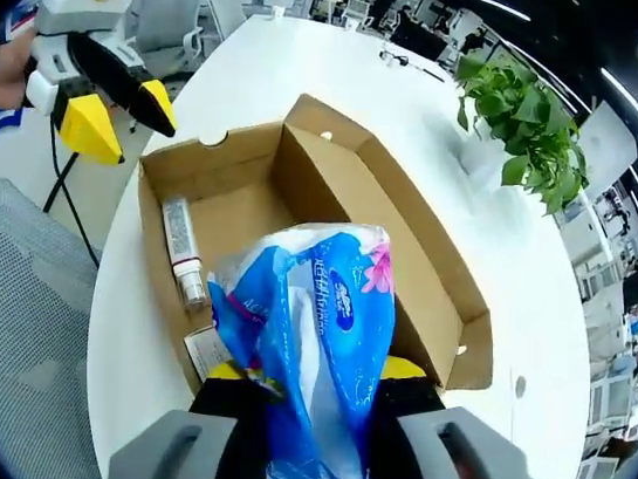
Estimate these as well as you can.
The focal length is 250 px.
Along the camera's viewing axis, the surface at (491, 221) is forty-two centimetres out.
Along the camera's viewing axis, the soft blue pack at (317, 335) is seven centimetres out.
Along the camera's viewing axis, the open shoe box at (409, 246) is twenty-seven centimetres out.
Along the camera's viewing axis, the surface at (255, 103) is forty centimetres out.
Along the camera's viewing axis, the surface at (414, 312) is eighteen centimetres out.
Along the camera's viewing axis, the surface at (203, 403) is six centimetres out.
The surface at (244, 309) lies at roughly nine centimetres from the camera.
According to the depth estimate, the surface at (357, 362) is seven centimetres from the camera.
